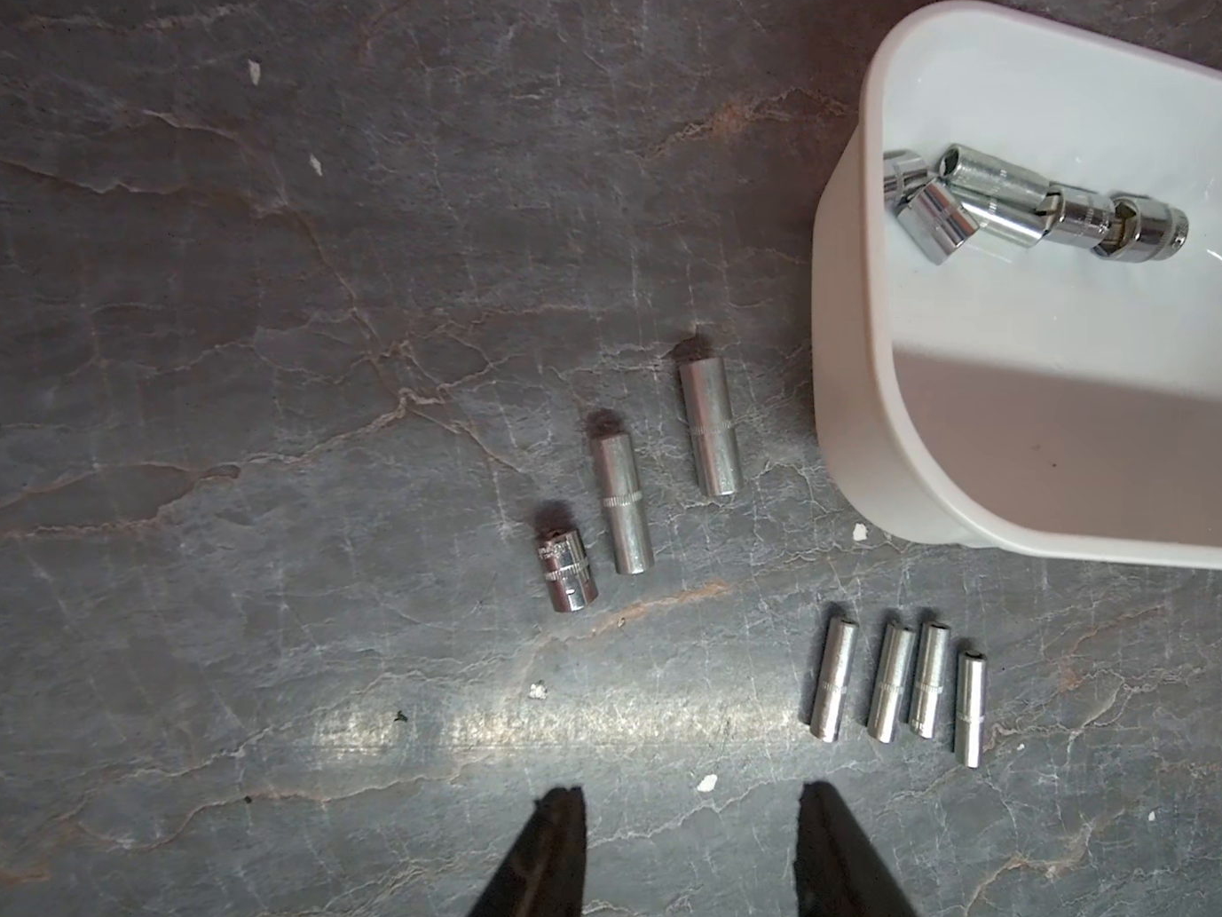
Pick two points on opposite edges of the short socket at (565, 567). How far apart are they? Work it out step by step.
Actual size: about 2.8 cm
Edge pixels: (554, 531), (578, 610)
Size in pixels = sqrt((578 - 554)^2 + (610 - 531)^2) = 83 px
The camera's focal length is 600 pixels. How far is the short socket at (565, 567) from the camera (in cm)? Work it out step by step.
Depth = focal length * actual size / size in pixels = 600 * 2.8 / 83 = 20.2 cm
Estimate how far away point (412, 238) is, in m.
0.200
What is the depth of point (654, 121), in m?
0.218
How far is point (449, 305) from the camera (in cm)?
20.4
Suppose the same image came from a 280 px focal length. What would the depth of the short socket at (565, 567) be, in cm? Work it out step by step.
Depth = focal length * actual size / size in pixels = 280 * 2.8 / 83 = 9.4 cm
